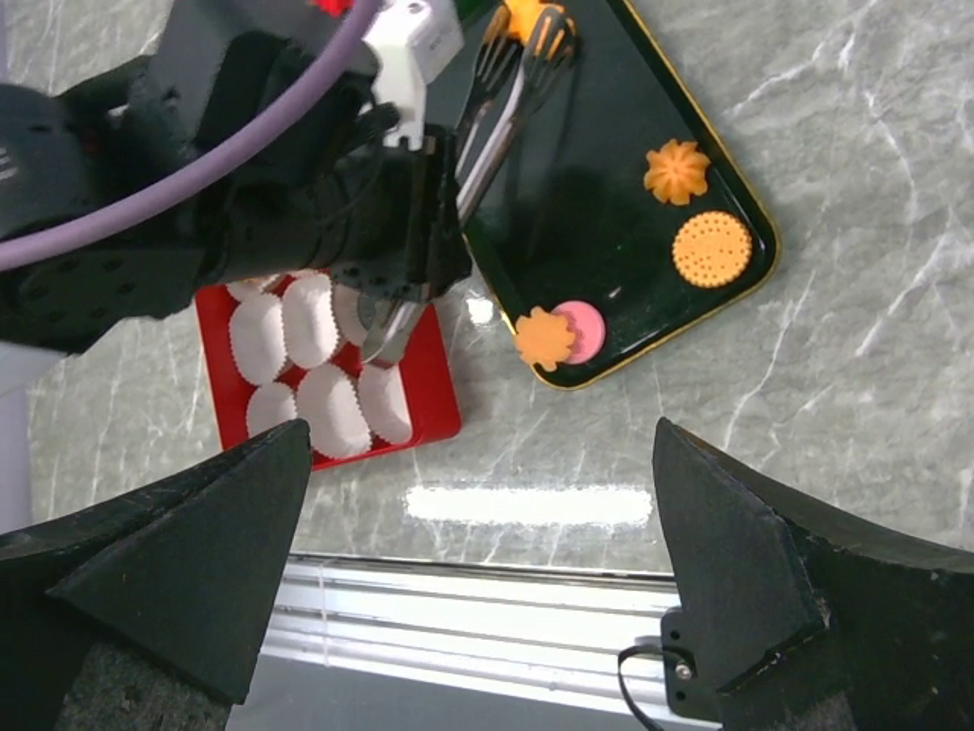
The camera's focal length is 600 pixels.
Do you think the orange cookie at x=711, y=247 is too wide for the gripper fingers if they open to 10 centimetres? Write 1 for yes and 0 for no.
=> 0
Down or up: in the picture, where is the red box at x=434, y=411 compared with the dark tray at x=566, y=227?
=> Down
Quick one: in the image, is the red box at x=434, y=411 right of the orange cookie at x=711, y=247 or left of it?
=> Left
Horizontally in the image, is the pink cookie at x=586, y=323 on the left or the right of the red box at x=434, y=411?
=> Right
